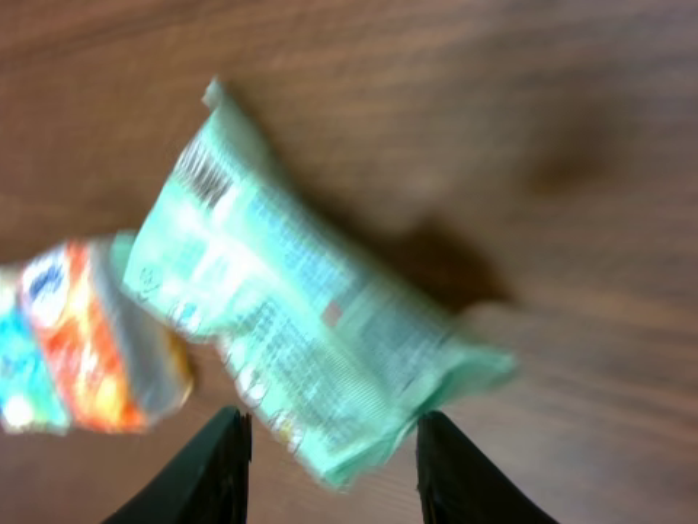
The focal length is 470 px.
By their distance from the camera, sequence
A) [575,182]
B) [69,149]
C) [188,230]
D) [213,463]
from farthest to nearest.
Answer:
[69,149] > [188,230] > [575,182] > [213,463]

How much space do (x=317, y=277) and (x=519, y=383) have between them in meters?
0.075

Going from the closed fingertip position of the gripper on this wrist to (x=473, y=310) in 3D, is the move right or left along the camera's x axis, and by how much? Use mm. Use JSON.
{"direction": "right", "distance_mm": 40}

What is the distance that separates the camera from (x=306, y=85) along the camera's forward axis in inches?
5.78

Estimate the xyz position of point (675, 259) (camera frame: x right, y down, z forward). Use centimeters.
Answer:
(8.7, -0.1, 12.5)

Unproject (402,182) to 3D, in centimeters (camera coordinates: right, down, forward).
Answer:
(1.6, -2.4, 14.6)

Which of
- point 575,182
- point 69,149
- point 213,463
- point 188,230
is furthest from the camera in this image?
point 69,149

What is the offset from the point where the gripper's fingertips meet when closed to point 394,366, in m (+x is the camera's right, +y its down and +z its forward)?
(0.014, -0.005, 0.037)

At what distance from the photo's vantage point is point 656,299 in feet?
0.425

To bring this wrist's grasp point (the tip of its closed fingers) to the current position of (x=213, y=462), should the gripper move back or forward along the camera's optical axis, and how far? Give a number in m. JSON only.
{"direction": "back", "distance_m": 0.025}

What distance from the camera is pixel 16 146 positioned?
20.2 centimetres

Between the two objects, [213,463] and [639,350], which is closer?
[213,463]

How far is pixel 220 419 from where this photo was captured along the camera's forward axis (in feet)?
0.276

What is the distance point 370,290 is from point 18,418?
0.639 feet

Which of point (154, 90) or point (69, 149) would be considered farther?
point (69, 149)

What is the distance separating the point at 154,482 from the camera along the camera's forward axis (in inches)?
2.53

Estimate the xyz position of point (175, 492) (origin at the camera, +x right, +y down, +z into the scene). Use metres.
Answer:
(-0.023, 0.030, 0.061)

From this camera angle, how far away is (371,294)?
0.132 meters

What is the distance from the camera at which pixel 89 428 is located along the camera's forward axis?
0.808 ft

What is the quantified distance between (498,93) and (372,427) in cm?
10.0

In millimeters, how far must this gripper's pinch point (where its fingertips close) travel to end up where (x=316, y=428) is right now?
54

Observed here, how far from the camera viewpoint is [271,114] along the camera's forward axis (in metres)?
0.154

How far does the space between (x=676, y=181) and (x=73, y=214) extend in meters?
0.219

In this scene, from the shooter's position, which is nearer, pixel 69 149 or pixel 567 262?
pixel 567 262

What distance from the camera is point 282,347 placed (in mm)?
145

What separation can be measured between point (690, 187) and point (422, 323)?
0.250 feet

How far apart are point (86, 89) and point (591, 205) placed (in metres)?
0.182
